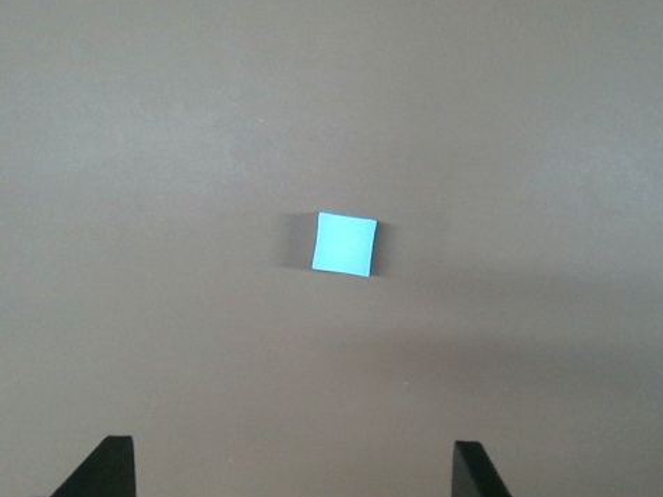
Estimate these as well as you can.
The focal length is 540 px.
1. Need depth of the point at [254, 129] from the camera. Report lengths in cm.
61.6 centimetres
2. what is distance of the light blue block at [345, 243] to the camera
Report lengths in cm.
57.0 centimetres
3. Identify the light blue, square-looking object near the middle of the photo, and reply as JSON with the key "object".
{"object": "block"}
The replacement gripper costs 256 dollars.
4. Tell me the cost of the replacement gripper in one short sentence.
The replacement gripper costs 256 dollars.
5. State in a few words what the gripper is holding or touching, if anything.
Nothing, it's empty.
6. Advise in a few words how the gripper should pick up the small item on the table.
Grip it gently by opposite sides.
